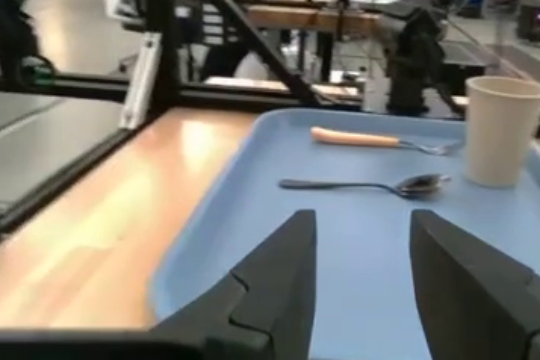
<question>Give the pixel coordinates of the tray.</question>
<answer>(x=380, y=253)</answer>
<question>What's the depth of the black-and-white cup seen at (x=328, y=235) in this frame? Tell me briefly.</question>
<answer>This photo doesn't show any black-and-white cup.</answer>
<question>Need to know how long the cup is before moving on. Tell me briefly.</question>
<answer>In real life, the cup is about 12 cm long.</answer>
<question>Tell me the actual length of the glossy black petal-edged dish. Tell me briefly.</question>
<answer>This image doesn't seem to have a glossy black petal-edged dish in it.</answer>
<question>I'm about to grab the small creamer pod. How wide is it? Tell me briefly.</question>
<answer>This photo doesn't show any small creamer pod.</answer>
